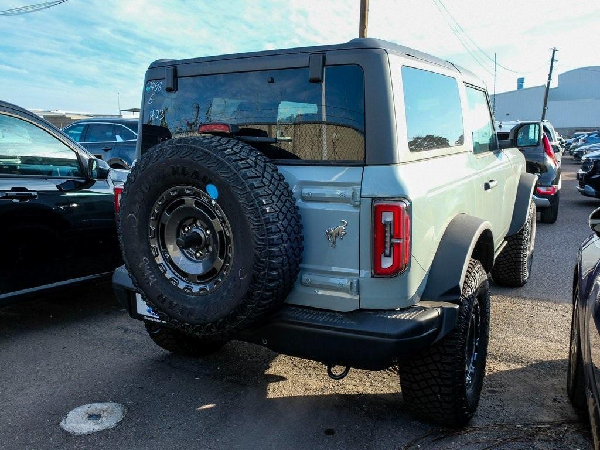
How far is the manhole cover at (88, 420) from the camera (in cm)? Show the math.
Opposite edges: (59, 425), (125, 410)
Physical size ≈ 38.0 cm
Apparent size = √((125 − 59)² + (425 − 410)²) = 68 px
Focal length ≈ 510 px
Depth = focal length × physical size ÷ apparent size = 510 × 38.0 ÷ 68 = 285.0 cm
